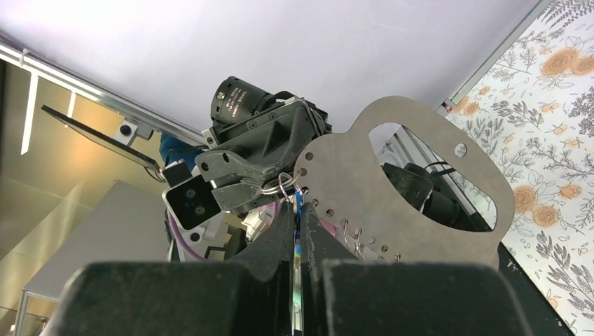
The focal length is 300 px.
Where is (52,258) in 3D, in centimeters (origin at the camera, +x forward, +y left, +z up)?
(188.5, 155.4, -54.9)

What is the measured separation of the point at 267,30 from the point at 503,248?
1.846 ft

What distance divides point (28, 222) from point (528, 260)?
3910mm

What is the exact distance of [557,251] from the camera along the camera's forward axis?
345 mm

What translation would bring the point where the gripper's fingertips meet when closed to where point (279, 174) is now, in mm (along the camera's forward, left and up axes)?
(13, 10, 17)

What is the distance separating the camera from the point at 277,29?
0.620 meters

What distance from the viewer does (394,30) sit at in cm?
62.4

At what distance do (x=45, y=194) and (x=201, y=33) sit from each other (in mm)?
3071

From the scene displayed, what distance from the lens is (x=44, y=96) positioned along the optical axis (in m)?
2.312

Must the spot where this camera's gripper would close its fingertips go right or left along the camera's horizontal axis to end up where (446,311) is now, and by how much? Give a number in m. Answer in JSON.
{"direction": "right", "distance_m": 0.016}

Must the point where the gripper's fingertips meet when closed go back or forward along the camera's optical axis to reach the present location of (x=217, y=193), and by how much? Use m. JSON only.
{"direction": "forward", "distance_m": 0.099}

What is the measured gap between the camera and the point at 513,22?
23.91 inches

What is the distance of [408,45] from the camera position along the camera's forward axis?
641 mm

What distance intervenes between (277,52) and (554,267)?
0.582 m

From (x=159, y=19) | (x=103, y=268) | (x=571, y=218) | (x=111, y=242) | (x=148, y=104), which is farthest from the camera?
(x=111, y=242)

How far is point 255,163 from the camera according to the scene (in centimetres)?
18.4

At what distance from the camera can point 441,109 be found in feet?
2.204

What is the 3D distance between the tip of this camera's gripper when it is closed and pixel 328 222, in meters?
0.024

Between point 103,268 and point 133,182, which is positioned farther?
point 133,182

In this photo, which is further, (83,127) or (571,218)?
(83,127)

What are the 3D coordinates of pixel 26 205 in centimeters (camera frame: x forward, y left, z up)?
(281.4, 256.4, -31.9)

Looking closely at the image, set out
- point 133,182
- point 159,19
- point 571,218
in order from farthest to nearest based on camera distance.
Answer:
point 133,182
point 159,19
point 571,218

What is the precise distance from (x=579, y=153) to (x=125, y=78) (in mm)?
815

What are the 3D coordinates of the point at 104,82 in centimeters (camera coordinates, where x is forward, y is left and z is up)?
(67.3, 43.9, 20.0)

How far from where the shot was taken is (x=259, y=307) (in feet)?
0.146

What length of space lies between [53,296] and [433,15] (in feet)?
7.498

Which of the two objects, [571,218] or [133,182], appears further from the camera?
[133,182]
